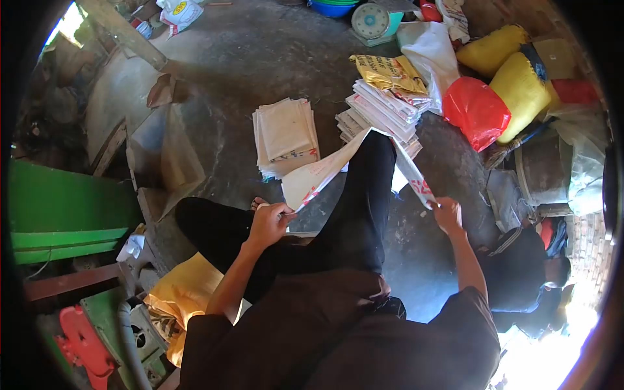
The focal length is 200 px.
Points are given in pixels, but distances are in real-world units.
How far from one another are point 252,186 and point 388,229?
0.73 meters

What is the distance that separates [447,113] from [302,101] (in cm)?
89.4

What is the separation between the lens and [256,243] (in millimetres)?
436

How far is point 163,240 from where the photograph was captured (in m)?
0.95

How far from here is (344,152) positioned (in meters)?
0.51

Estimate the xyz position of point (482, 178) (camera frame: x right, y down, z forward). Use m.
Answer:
(1.164, -0.104, 1.022)

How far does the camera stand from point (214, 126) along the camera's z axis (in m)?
1.02

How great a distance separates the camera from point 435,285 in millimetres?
942

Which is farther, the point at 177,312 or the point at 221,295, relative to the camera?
the point at 177,312

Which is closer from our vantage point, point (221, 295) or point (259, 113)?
point (221, 295)

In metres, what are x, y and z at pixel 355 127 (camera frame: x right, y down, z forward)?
(0.193, -0.315, 0.902)

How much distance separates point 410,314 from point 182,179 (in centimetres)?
165.1

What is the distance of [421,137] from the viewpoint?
99.7cm

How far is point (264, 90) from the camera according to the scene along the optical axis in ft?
3.32

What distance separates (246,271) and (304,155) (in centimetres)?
62.0

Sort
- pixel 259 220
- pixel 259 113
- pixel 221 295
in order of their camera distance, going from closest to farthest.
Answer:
1. pixel 221 295
2. pixel 259 220
3. pixel 259 113

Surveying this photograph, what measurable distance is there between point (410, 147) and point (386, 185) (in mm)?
538

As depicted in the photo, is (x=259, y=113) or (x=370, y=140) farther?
(x=259, y=113)

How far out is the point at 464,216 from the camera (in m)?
0.98

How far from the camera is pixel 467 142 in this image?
102.0cm

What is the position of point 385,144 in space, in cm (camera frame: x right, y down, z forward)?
(18.5, -12.7, 48.9)

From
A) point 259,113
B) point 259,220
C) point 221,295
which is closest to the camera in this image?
point 221,295

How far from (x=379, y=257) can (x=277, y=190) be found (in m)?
0.65
